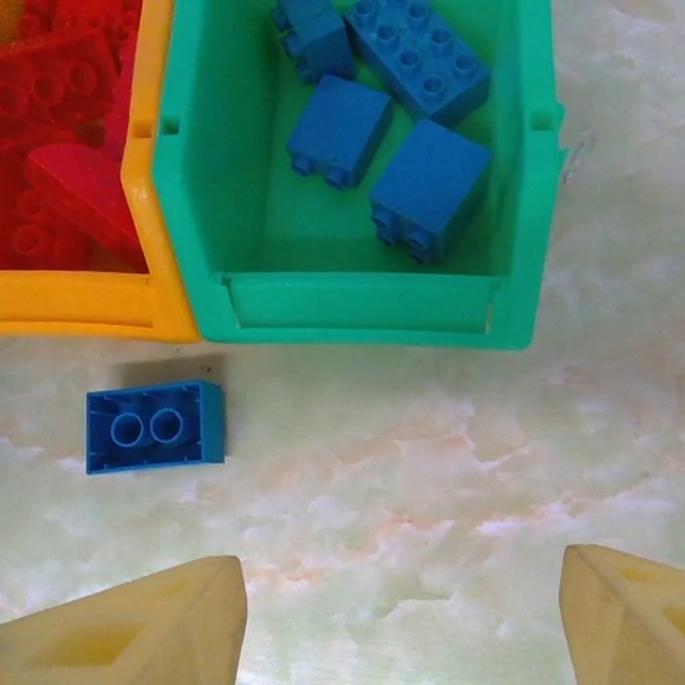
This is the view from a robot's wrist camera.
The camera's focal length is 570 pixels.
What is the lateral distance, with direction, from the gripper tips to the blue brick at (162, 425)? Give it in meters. Roughly 0.090 m left.
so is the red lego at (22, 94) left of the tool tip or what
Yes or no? yes
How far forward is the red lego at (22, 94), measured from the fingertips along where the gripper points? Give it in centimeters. Around 18.1 cm to go.
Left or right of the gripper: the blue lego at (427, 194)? That's right.
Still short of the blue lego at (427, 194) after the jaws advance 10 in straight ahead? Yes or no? no
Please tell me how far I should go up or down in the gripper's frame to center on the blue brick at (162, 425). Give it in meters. Move 0.046 m down.
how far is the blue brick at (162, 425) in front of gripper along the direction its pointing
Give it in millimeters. About 120 mm.
